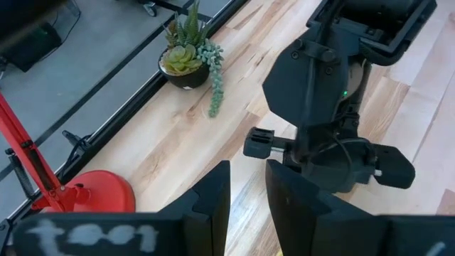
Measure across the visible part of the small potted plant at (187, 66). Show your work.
Actual size ≈ 11.9 cm
Endpoints: (166, 77), (222, 50)
Apparent size = √((222 − 166)² + (77 − 50)²) = 62 px
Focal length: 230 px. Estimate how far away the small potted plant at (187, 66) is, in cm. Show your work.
Depth = focal length × actual size / apparent size = 230 × 11.9 / 62 = 44.1 cm
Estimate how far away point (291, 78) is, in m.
0.186
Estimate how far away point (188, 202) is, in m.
0.065
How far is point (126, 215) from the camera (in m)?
0.035
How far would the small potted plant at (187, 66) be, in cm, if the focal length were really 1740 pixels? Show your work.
Depth = focal length × actual size / apparent size = 1740 × 11.9 / 62 = 334.0 cm
